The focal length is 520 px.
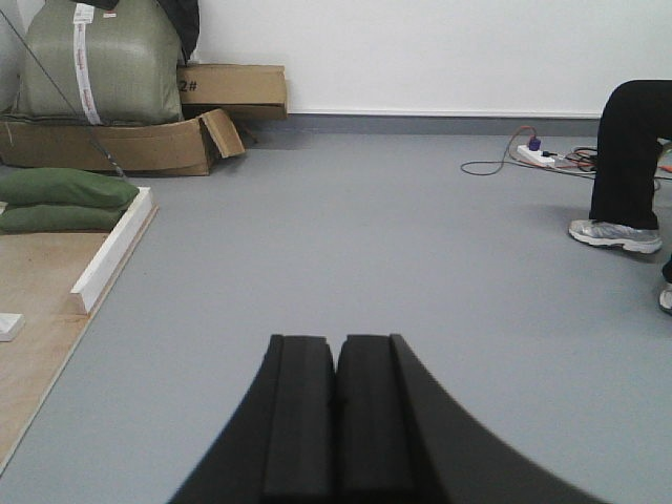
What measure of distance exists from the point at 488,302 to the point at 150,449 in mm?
1021

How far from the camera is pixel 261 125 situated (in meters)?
2.797

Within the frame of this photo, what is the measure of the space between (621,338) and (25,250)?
1.886 m

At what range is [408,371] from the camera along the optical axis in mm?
116

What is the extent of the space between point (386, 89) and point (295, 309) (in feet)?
5.121

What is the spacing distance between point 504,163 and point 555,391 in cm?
146.0

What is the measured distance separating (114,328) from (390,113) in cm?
182.7

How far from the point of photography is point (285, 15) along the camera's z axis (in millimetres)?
2505

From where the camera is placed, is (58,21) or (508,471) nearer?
(508,471)

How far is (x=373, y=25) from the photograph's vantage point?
2524mm

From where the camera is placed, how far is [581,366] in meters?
1.377

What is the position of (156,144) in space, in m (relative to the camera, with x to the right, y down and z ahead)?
(-0.753, -0.378, 2.203)

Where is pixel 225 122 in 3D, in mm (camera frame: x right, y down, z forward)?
(-509, -516, 2407)

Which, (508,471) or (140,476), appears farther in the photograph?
(140,476)

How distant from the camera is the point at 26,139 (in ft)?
7.230

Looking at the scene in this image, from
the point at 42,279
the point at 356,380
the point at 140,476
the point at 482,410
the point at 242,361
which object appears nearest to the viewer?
the point at 356,380

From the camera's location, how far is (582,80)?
2673 mm

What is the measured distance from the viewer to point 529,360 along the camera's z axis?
139.2 cm

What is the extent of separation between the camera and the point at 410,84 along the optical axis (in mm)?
2689

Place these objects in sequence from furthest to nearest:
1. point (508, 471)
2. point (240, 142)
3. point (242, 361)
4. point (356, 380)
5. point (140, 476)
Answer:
1. point (240, 142)
2. point (242, 361)
3. point (140, 476)
4. point (356, 380)
5. point (508, 471)

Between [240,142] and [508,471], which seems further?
[240,142]

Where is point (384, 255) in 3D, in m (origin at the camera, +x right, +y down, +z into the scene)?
(0.173, 0.077, 1.816)

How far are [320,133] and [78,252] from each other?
4.795 feet
